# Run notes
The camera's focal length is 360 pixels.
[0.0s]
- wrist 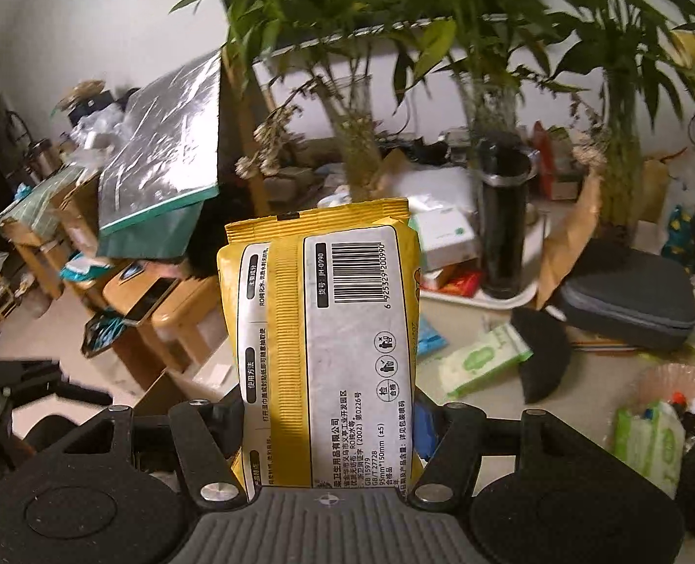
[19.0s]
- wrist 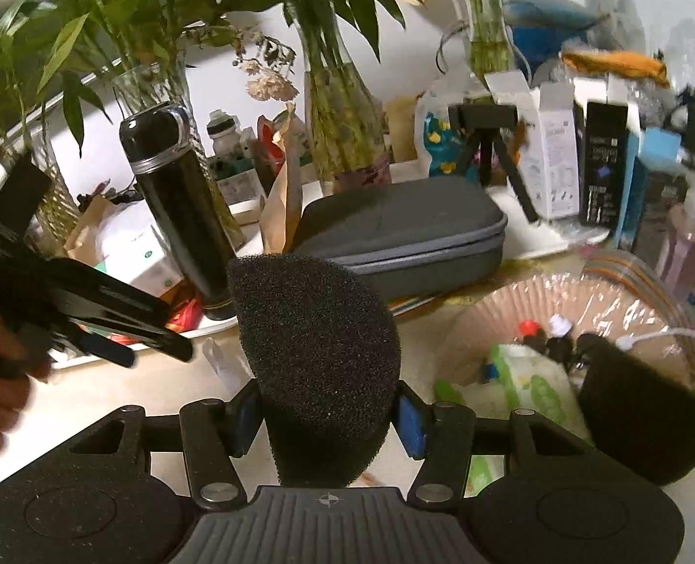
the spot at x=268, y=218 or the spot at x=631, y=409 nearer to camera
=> The spot at x=631, y=409.
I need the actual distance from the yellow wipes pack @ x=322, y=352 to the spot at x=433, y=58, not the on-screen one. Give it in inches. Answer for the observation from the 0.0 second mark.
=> Roughly 16.0 inches.
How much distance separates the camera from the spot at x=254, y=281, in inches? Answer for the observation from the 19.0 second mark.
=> Roughly 4.0 inches.
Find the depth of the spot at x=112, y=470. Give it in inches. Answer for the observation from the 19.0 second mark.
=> Roughly 2.0 inches.
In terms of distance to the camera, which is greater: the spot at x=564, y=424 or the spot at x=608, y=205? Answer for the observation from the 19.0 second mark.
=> The spot at x=608, y=205.
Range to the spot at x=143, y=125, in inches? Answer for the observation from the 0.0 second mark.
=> Roughly 33.7 inches.
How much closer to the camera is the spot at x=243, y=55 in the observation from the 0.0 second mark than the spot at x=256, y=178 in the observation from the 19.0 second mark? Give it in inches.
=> 8.5 inches.
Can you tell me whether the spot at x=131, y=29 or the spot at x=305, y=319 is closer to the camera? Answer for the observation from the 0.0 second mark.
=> The spot at x=305, y=319.
